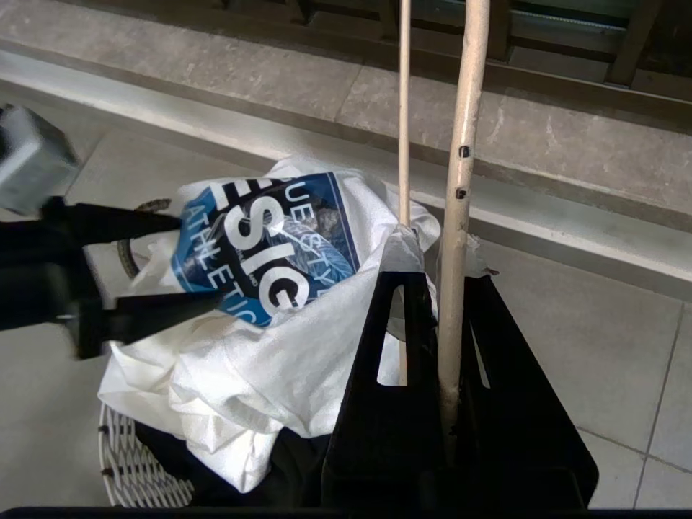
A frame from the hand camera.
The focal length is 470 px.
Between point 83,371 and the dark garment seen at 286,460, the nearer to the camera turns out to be the dark garment seen at 286,460.
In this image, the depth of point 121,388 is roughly 432mm.
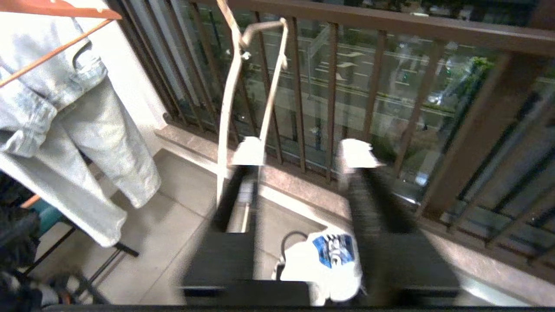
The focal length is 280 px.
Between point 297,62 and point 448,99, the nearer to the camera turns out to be point 448,99.
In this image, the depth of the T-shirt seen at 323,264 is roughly 969mm.
